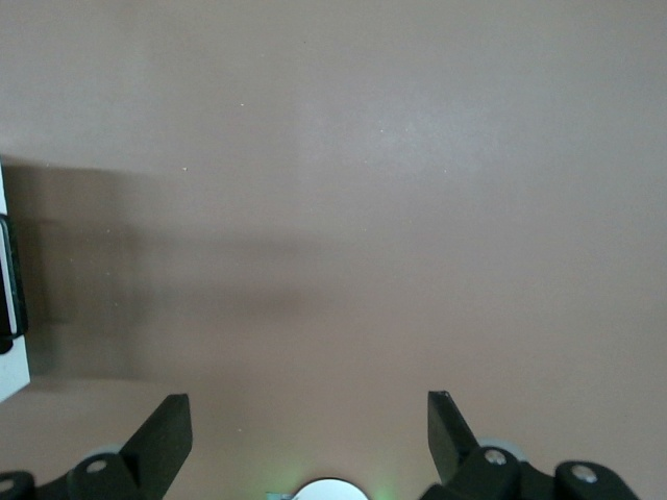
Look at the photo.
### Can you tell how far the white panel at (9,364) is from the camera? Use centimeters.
57.2 centimeters.

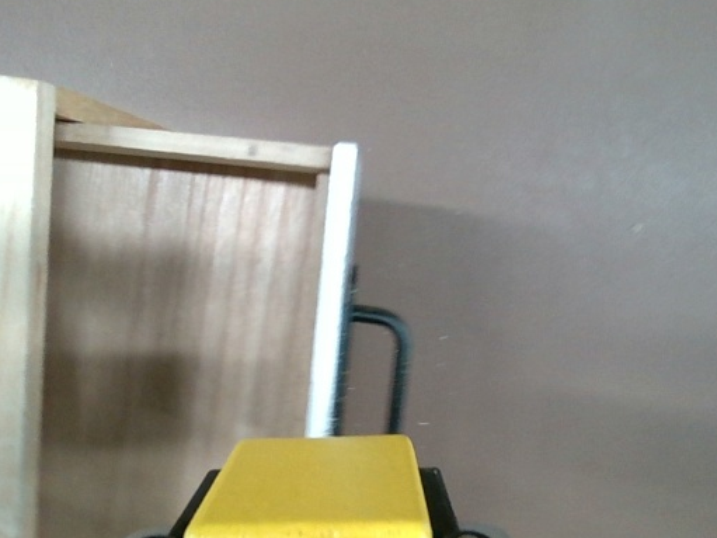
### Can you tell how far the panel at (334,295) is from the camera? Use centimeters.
23.0 centimeters.

